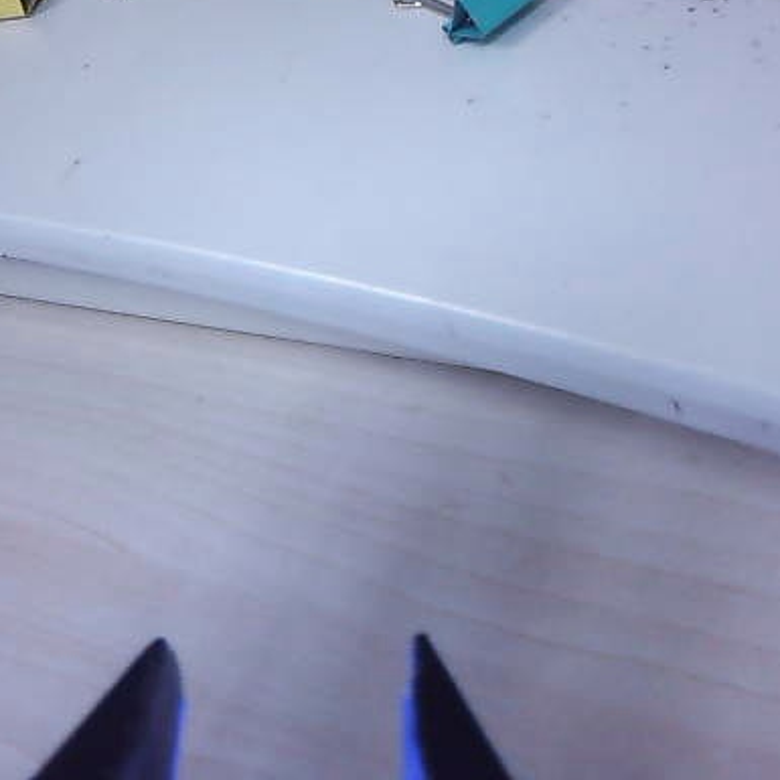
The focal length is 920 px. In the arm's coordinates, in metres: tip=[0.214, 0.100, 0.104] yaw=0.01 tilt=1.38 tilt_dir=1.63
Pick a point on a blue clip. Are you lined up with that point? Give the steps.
Blue clip: pixel (479, 9)
Where the gripper would land if lowered vertically: below the image
Gap right in the image ~ 0.024 m
Gap up in the image ~ 0.179 m
Image right, in the arm's axes = (cos(yaw), sin(yaw)) = (cos(0.01), sin(0.01)) = (1.000, 0.010)
Image up, in the arm's axes = (-sin(yaw), cos(yaw)) = (-0.010, 1.000)
Move = gap right * image right + gap up * image up = 0.024 * (1.000, 0.010) + 0.179 * (-0.010, 1.000) = (0.022, 0.179) m
New position = tip + move = (0.214, 0.100) + (0.022, 0.179) = (0.236, 0.279) m
Length of the move = sqrt(0.022**2 + 0.179**2) = 0.180 m
Lined up (within 0.02 m)? 0.180 >= 0.02, so no
